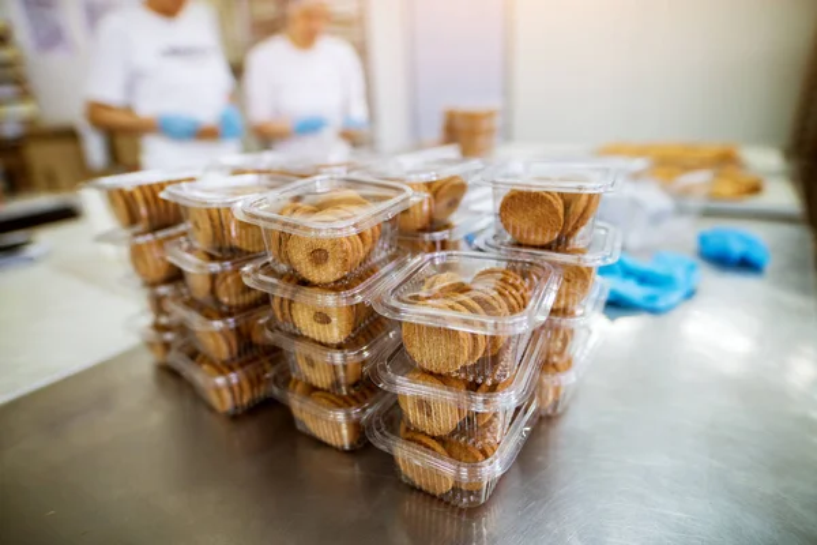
Camera-to-round cookie at (429, 408) range? [cm] Leave out the unit.

52.4

Say the depth of the stack of plastic containers at (327, 294). [cm] Leave out the unit.

54.3

Distance from camera to the white t-shirt at (305, 89): does it exceed 90 cm? Yes or no?

Yes

The clear plastic container at (469, 311) or the spot at (765, 412), which one's closer?

clear plastic container at (469, 311)

What's the range from the camera to the blue latex glove at (652, 281)? [cm] Leave out the unit.

96.8

Next, the distance between the spot at (420, 383) and the blue latex glove at (652, 281). [cm] Leave out the unit.

60.9

Which one's further back, the spot at (631, 111) or the spot at (222, 418)?

spot at (631, 111)

